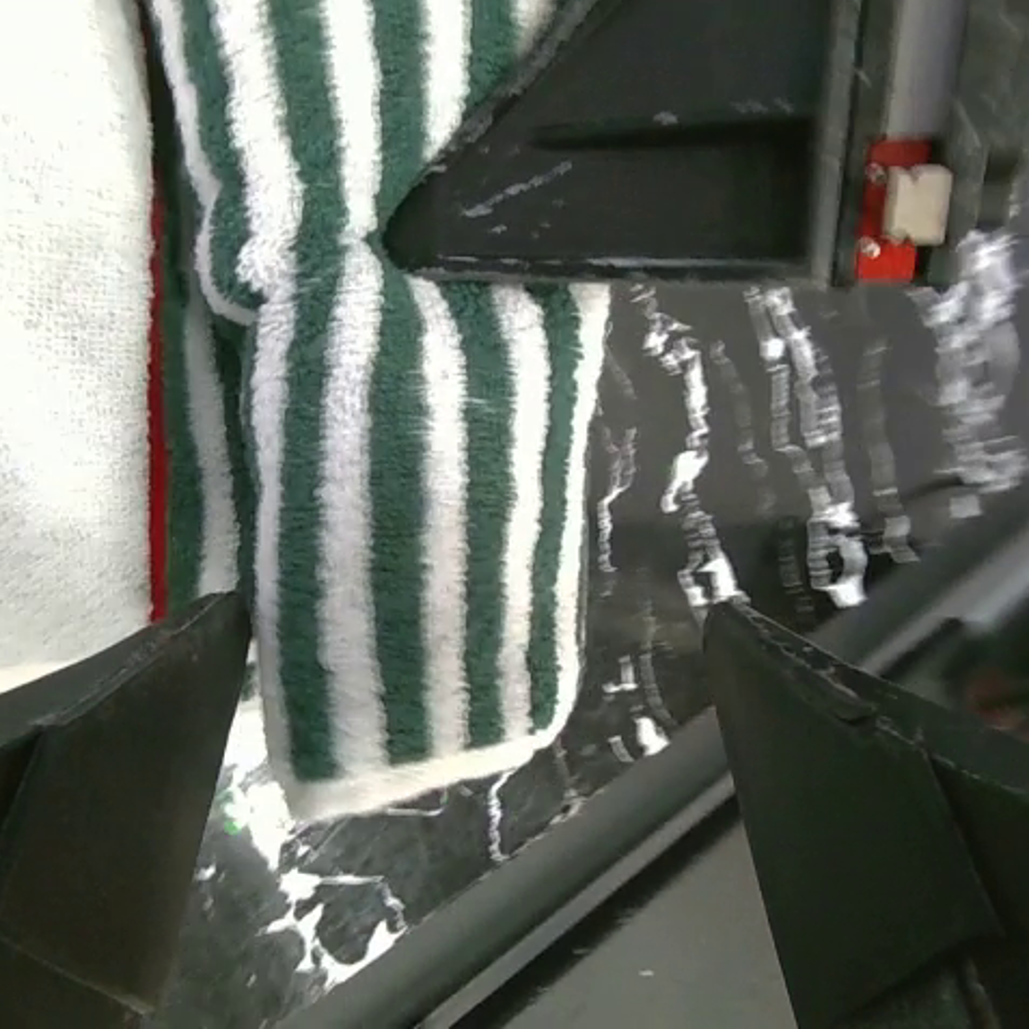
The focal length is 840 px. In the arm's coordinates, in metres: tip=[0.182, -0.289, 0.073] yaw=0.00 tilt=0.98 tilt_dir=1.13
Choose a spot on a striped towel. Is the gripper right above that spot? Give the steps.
Striped towel: pixel (413, 413)
Spot straight below the gripper: (462, 625)
Offset right in the picture ≈ -0.011 m
Offset up in the picture ≈ 0.037 m
Picture right, in the arm's axes = (cos(yaw), sin(yaw)) = (cos(0.00), sin(0.00)) = (1.000, 0.000)
Picture up, in the arm's axes = (-sin(yaw), cos(yaw)) = (0.000, 1.000)
Move = offset right × picture right + offset up × picture up = -0.011 × (1.000, 0.000) + 0.037 × (0.000, 1.000) = (-0.011, 0.037) m
New position = tip + move = (0.182, -0.289) + (-0.011, 0.037) = (0.171, -0.252) m
Length of the move = √((-0.011)² + 0.037²) = 0.039 m
Lined up (within 0.02 m)? 0.039 ≥ 0.02, so no
